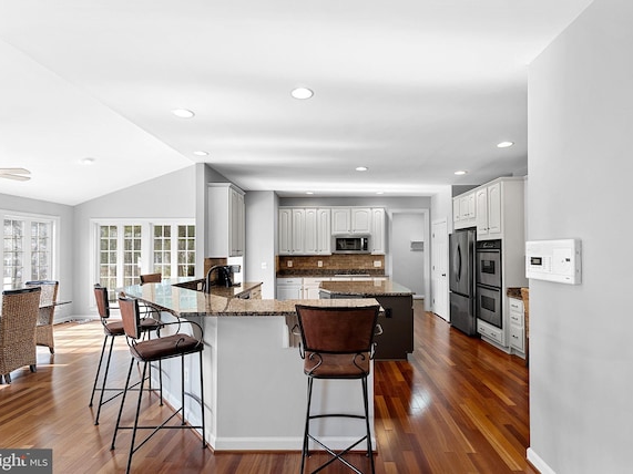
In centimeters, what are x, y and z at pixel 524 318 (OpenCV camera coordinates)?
(240, 94, 441)

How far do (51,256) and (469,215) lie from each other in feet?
23.8

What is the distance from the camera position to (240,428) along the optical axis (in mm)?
2628

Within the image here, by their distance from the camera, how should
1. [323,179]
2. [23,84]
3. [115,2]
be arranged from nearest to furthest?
1. [115,2]
2. [23,84]
3. [323,179]

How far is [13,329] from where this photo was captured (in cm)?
404

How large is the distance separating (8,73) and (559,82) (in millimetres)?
4111

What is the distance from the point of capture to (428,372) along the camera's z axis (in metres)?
4.17

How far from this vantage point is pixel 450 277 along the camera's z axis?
21.8 feet

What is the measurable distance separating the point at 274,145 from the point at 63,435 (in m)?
3.18

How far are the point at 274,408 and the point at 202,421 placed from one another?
0.55 meters

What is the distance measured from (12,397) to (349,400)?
3.19m

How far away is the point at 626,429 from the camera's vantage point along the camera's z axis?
160cm

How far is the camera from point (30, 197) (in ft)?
21.6

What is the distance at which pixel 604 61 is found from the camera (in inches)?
67.9

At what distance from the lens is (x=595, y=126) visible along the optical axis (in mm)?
1804

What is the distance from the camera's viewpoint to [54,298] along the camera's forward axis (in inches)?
208

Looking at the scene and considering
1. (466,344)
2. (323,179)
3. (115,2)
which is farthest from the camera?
(323,179)

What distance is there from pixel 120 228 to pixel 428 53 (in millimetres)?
6915

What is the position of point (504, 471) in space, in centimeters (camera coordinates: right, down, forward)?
(113, 140, 230)

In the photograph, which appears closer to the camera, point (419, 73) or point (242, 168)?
point (419, 73)

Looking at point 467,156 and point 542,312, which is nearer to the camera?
point 542,312

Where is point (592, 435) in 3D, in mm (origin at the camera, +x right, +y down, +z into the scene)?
(1312, 946, 1807)

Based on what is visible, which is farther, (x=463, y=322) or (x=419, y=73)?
(x=463, y=322)
